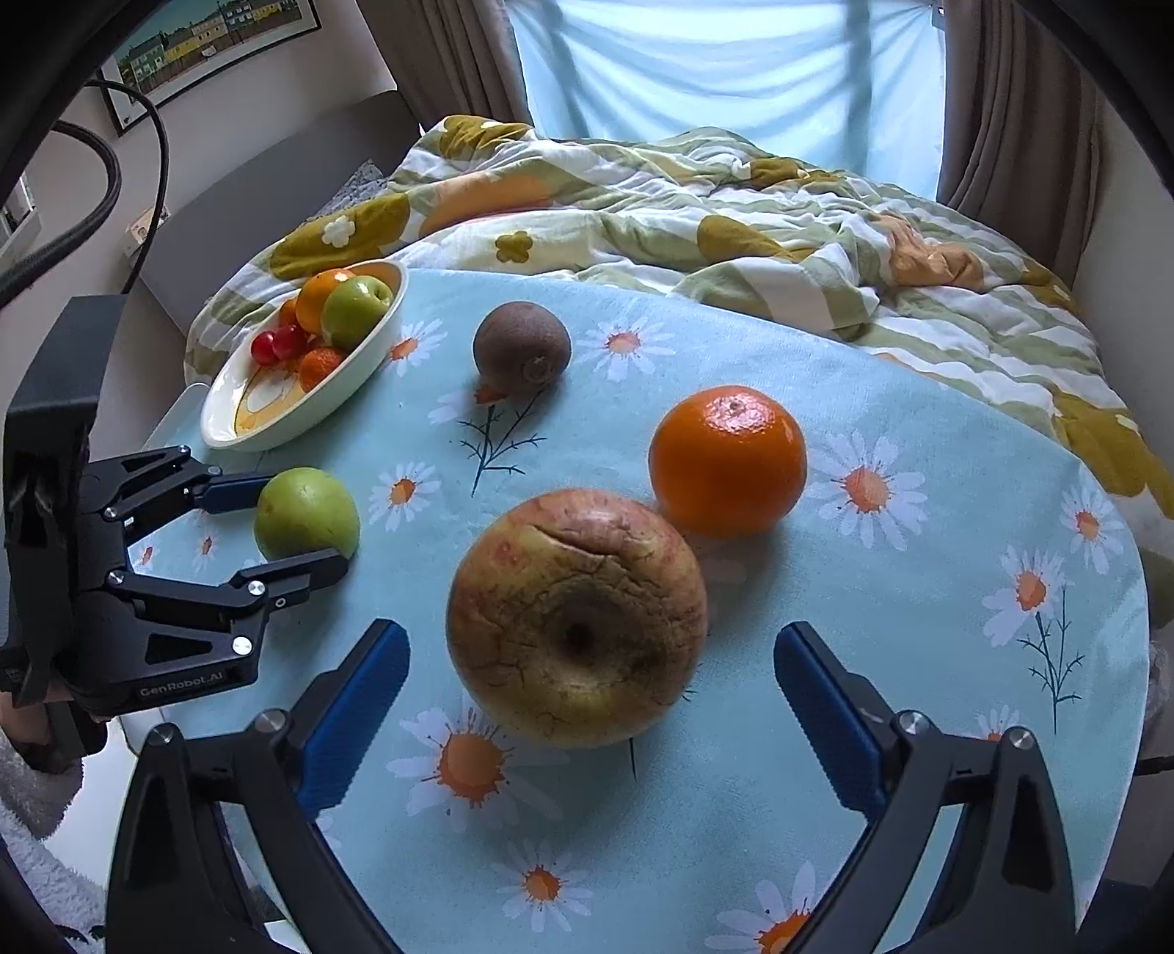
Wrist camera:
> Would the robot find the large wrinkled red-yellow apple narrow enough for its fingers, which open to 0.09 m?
Yes.
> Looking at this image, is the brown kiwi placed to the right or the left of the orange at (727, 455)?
Left.
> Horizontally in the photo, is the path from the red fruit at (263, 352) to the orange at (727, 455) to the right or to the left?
Right.
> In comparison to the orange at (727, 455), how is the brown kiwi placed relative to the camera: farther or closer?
Farther.
